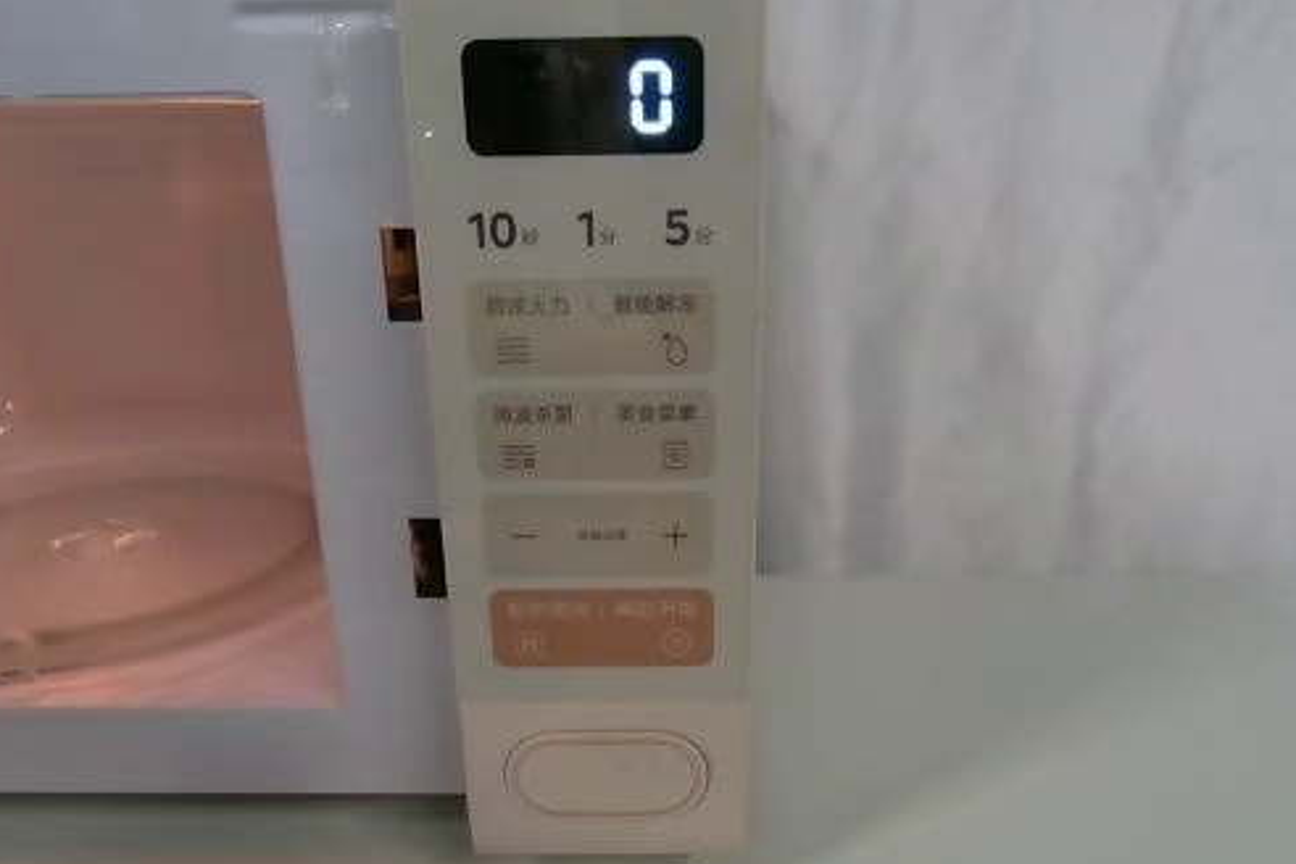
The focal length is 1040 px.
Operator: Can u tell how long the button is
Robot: 5.7 centimeters.
